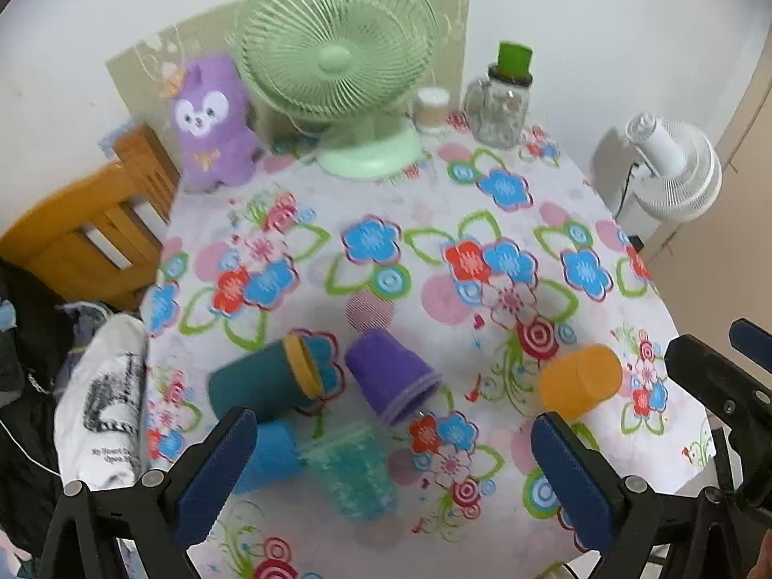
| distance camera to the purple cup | 27.3 cm. |
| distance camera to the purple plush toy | 41.2 cm. |
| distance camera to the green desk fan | 23.8 cm. |
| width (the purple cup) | 5.9 cm. |
